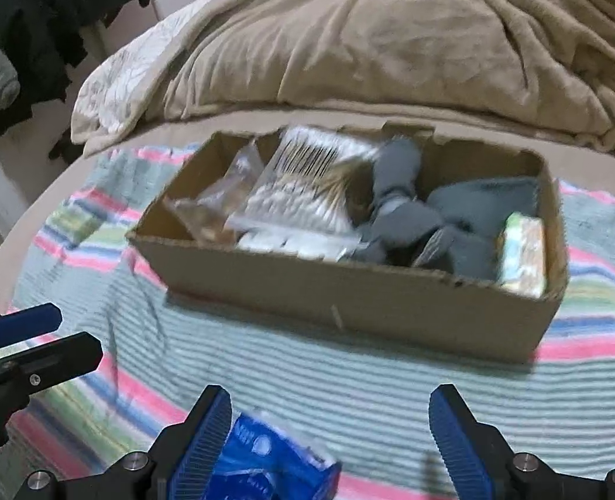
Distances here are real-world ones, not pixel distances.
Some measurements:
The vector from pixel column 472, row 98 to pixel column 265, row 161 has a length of 28 cm.
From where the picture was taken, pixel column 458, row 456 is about 8 cm away.
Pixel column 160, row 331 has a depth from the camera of 24 cm.
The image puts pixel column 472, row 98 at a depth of 38 cm.
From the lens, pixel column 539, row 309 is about 13 cm away.
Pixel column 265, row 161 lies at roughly 29 cm from the camera.
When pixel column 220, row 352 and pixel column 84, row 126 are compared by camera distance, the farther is pixel column 84, row 126.
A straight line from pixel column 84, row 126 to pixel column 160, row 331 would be 71 cm long.
